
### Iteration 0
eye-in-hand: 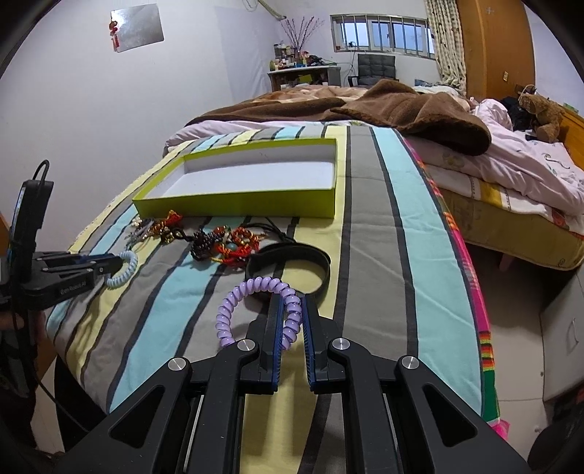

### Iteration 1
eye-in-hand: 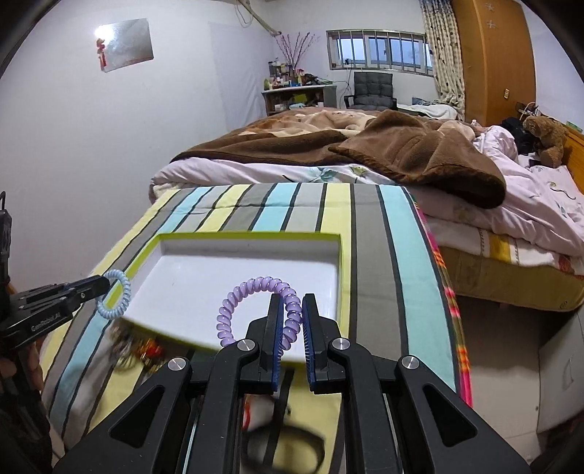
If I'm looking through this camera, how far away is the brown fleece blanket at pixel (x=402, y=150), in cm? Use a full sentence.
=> The brown fleece blanket at pixel (x=402, y=150) has a depth from the camera of 53.9 cm.
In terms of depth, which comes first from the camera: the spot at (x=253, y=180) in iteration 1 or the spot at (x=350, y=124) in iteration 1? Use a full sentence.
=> Between the spot at (x=253, y=180) in iteration 1 and the spot at (x=350, y=124) in iteration 1, the lens is nearest to the spot at (x=253, y=180) in iteration 1.
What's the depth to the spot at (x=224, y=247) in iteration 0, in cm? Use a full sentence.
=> The camera is separated from the spot at (x=224, y=247) in iteration 0 by 19.1 cm.
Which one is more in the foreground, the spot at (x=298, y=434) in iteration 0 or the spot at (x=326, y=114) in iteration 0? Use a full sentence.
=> Of the spot at (x=298, y=434) in iteration 0 and the spot at (x=326, y=114) in iteration 0, the lower depth value goes to the spot at (x=298, y=434) in iteration 0.
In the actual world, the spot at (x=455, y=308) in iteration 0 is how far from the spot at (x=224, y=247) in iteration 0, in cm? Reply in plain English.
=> Straight-line distance, the spot at (x=455, y=308) in iteration 0 to the spot at (x=224, y=247) in iteration 0: 19.4 cm.
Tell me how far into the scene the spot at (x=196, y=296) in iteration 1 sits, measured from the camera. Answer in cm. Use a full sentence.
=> From the lens, the spot at (x=196, y=296) in iteration 1 is about 25.1 cm away.
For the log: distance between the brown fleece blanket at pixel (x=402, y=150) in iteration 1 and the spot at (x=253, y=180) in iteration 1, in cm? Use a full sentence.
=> Going straight from the brown fleece blanket at pixel (x=402, y=150) in iteration 1 to the spot at (x=253, y=180) in iteration 1 covers 43.7 cm.
